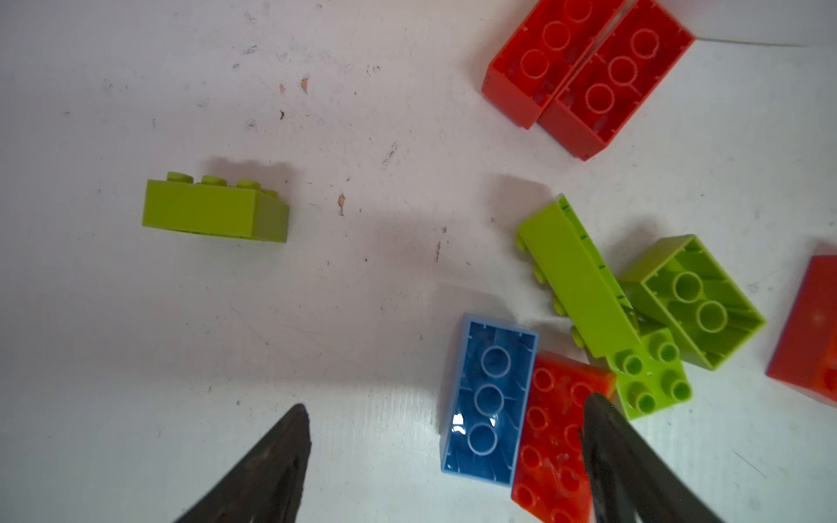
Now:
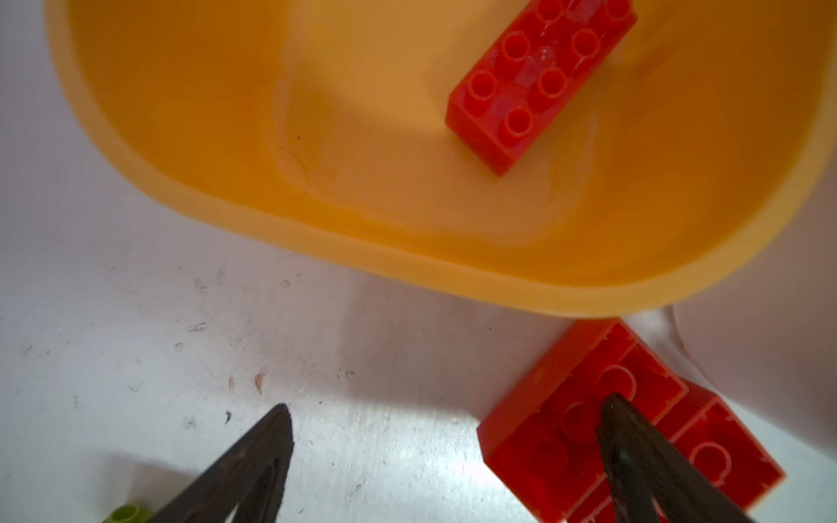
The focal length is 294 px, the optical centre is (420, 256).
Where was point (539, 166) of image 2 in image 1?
out of view
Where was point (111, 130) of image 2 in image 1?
out of view
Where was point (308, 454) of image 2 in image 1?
[349, 135]
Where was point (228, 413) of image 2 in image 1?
[281, 112]
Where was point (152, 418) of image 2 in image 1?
[219, 126]
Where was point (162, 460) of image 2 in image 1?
[230, 158]
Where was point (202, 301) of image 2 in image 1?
[252, 29]
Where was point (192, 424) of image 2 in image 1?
[253, 126]
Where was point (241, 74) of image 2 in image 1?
out of view
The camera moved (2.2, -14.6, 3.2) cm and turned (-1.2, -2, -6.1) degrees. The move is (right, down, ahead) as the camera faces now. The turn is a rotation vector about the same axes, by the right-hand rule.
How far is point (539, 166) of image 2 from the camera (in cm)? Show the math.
In image 1: out of view, so can't triangulate
Depth ~ 11.8 cm
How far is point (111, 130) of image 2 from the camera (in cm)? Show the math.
In image 1: out of view, so can't triangulate
Depth ~ 6.1 cm
